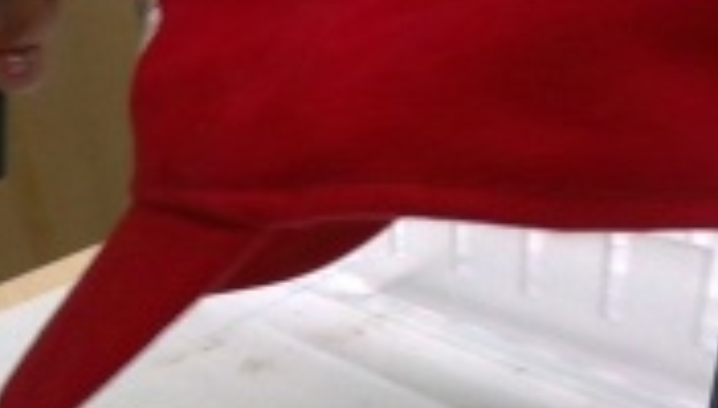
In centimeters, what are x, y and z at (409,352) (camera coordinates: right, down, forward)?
(2.2, 6.9, 40.8)

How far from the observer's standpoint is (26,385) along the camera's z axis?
6.67 inches

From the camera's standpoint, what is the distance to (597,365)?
37.6cm

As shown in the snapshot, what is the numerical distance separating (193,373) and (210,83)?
0.902 ft

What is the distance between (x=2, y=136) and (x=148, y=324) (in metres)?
0.115

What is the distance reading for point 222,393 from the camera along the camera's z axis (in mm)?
391

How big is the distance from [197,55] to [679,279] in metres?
0.226

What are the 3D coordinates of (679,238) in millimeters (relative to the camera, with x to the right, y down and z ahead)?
(112, 13, 331)

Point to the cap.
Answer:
[691,10]

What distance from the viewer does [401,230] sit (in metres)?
0.435

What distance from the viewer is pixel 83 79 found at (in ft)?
6.218

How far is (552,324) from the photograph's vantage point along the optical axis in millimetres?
385

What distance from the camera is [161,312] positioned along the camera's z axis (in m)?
0.155

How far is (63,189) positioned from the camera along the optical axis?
1897 millimetres
